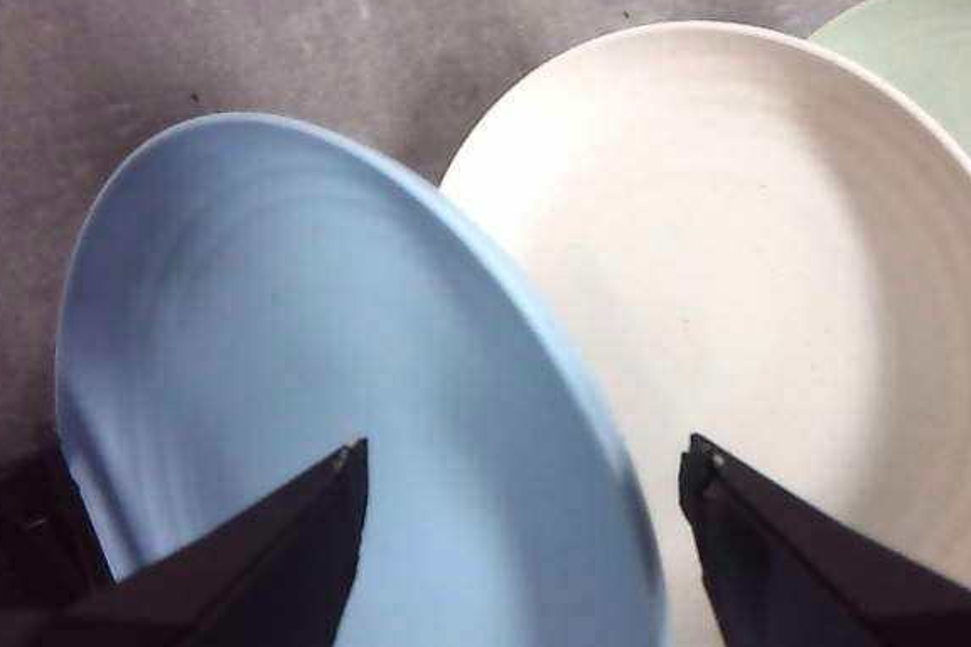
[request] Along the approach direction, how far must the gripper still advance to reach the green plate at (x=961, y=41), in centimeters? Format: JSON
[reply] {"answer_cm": 21.6}
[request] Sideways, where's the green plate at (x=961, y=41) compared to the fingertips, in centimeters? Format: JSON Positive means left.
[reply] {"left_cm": -17.7}
